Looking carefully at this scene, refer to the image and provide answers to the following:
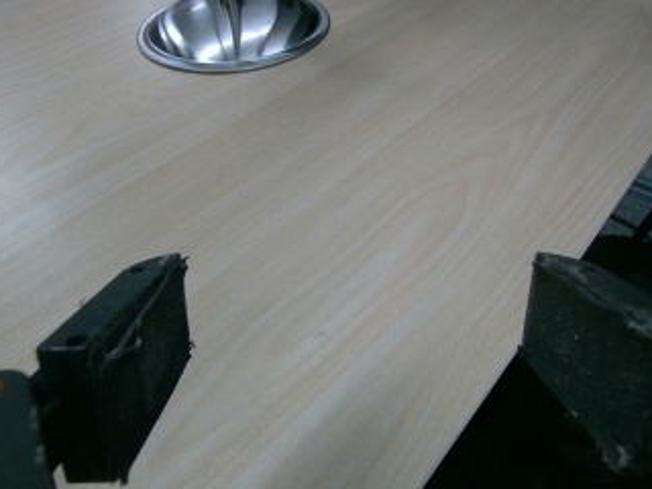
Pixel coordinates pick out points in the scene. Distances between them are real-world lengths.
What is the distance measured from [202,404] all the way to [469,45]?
0.30 meters

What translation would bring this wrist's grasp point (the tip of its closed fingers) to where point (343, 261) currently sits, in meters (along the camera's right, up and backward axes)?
(-0.001, 0.000, -0.076)

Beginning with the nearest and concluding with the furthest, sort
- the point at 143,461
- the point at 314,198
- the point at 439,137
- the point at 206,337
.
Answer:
the point at 143,461, the point at 206,337, the point at 314,198, the point at 439,137

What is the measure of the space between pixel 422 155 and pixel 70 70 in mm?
247

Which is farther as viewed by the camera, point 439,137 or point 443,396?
point 439,137

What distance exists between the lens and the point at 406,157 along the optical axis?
23.7 centimetres

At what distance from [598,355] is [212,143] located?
0.22 metres

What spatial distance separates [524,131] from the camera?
254 mm

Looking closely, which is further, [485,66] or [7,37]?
[7,37]

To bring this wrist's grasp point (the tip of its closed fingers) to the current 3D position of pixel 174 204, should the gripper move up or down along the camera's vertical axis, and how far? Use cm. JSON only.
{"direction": "up", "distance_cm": 2.7}

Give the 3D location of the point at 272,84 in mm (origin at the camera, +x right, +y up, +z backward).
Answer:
(-35, 104, -287)

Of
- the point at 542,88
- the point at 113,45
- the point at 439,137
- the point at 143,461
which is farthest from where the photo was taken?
the point at 113,45

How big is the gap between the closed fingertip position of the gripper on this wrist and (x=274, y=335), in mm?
65

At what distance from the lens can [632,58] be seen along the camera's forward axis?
12.33 inches

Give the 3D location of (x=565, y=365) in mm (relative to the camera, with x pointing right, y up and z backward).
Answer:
(44, -22, -81)

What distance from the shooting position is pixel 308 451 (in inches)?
5.47

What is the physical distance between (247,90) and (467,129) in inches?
5.43

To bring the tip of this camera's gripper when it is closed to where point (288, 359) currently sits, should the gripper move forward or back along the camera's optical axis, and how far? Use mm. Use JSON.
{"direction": "forward", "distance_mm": 46}

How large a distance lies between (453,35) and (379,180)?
182 millimetres

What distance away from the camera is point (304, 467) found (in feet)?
0.45

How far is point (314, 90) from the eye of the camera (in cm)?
28.2

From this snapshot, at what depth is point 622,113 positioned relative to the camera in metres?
0.27

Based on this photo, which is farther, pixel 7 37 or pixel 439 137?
pixel 7 37

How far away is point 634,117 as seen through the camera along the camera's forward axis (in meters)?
0.27

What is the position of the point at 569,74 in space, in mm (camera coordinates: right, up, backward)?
(164, 115, -297)

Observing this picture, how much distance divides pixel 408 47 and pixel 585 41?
13.5 cm

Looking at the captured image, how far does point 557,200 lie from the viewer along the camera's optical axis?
216mm
